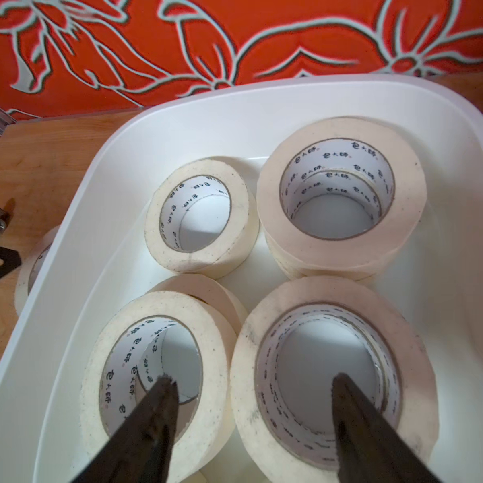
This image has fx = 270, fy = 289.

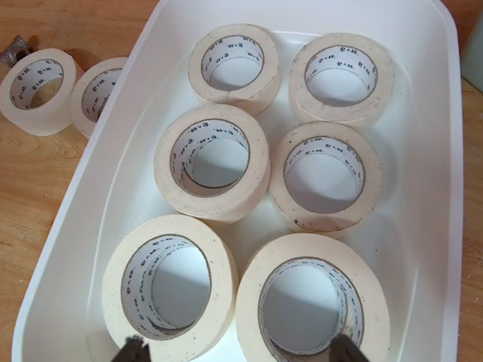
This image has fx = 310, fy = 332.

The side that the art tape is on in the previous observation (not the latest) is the right.
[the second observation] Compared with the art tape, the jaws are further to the right in the image.
